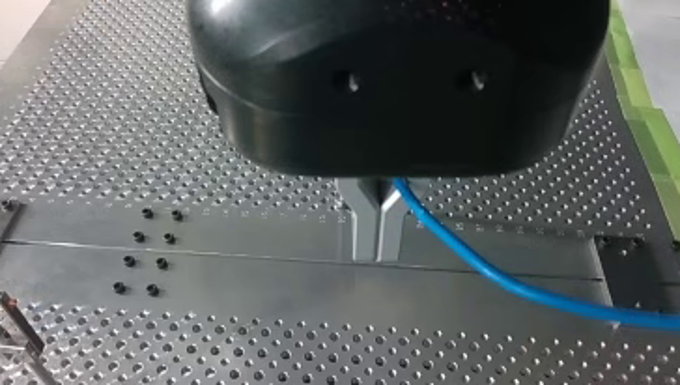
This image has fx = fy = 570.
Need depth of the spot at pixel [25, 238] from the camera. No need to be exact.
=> approx. 55 centimetres
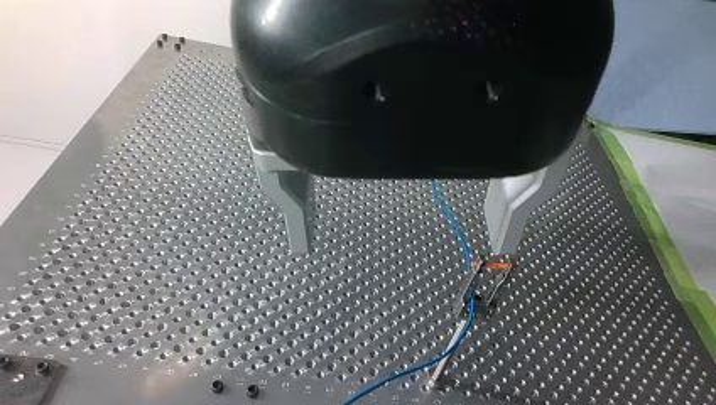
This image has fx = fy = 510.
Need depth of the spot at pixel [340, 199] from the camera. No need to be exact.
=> approx. 67 centimetres
